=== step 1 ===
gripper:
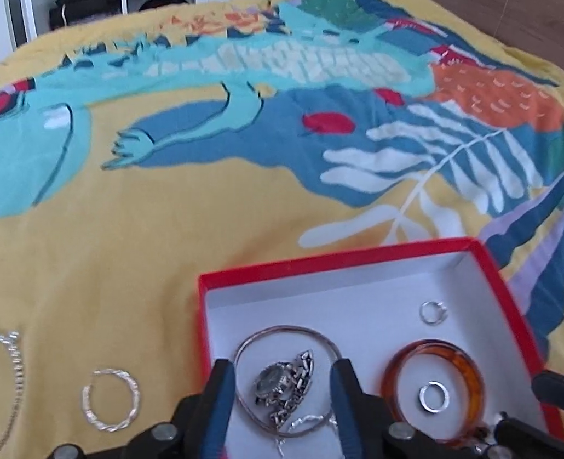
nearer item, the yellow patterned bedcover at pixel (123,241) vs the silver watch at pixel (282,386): The silver watch.
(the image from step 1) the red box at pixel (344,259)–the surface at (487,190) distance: 9 inches.
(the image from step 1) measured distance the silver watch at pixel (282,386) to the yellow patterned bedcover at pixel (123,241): 6 inches.
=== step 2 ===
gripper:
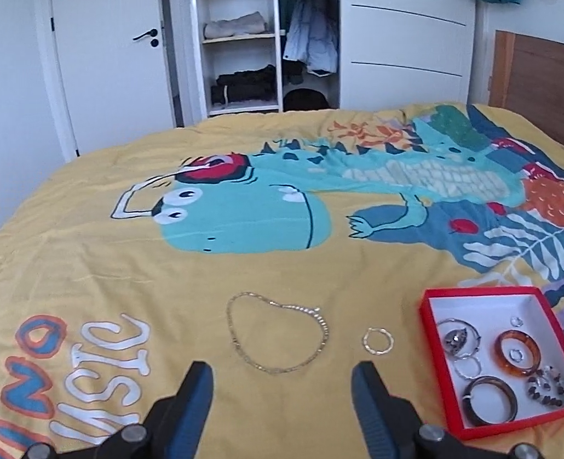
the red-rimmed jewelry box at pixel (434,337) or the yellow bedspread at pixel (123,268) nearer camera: The red-rimmed jewelry box.
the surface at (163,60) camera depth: 67 inches.
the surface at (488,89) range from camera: 56 inches.
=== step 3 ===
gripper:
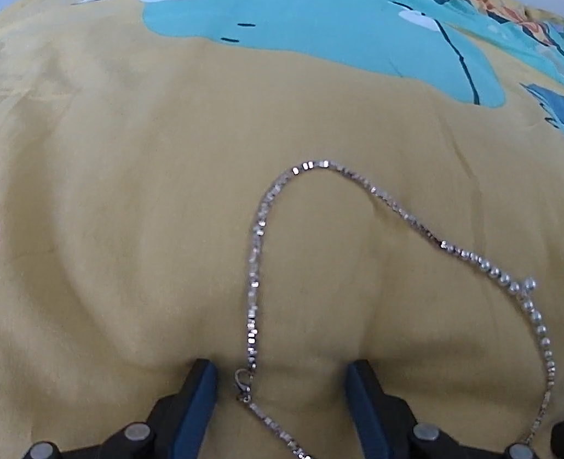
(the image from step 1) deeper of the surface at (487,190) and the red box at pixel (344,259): The surface at (487,190).
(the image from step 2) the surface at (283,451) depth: 11 inches.
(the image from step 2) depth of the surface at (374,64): 58 inches.
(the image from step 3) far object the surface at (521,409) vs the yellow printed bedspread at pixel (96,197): The yellow printed bedspread at pixel (96,197).
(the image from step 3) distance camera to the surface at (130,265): 4 inches.
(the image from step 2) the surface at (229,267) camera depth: 20 inches.
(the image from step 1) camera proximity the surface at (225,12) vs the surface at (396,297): The surface at (396,297).
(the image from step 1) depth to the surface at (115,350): 7 inches.
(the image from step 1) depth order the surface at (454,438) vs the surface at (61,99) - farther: The surface at (61,99).
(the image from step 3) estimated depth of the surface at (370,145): 6 inches.
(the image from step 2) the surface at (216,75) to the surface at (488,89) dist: 59 inches.
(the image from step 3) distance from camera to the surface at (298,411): 3 inches.
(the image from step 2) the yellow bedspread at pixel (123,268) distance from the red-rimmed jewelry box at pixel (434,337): 19 inches.
